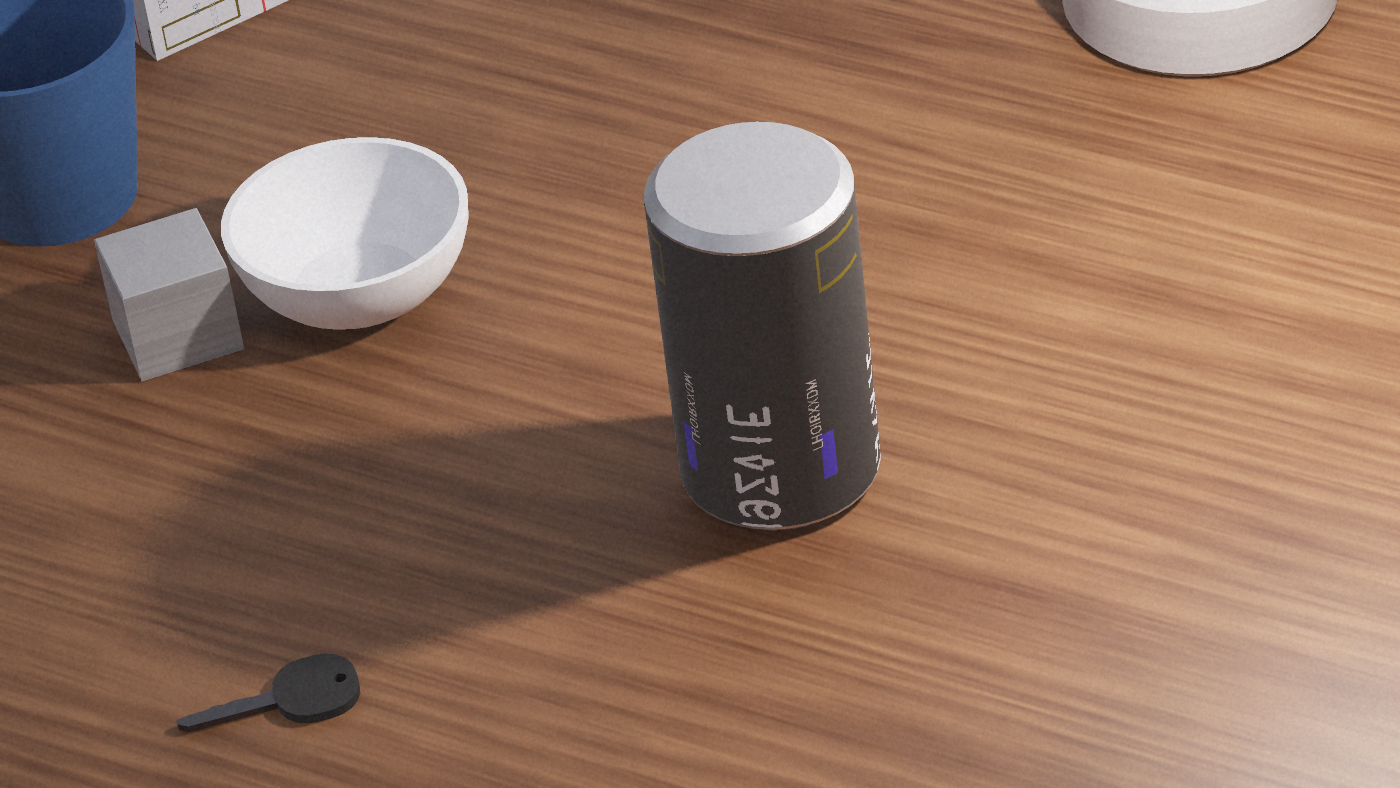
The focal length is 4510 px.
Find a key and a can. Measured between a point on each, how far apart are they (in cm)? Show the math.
Key: at (292, 694), depth ≈ 142.2 cm
Can: at (764, 324), depth ≈ 140.4 cm
Difference in the image plane ≈ 18.9 cm
Depth difference = 142.2 - 140.4 = 1.8 cm
Distance = √(difference in the image plane² + depth difference²) = √(18.9² + 1.8²) = 19.0 cm
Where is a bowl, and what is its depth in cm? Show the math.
Pixel: (347, 230)
Opposite edges: (221, 233), (465, 233)
Size in pixels = 465 - 221 = 244 px
Real size ≈ 8.6 cm
Depth = focal length × real size / size in pixels = 4510 × 8.6 / 244 = 159.0 cm
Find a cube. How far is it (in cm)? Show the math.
Pixel: (169, 294)
Opposite edges: (148, 223), (191, 365)
Size in pixels = √((191 - 148)² + (365 - 223)²) = 148 px
Real size ≈ 5.1 cm
Depth = focal length × real size / size in pixels = 4510 × 5.1 / 148 = 155.4 cm
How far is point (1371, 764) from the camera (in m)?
1.36
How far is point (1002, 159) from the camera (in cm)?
160.4
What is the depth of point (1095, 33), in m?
1.64
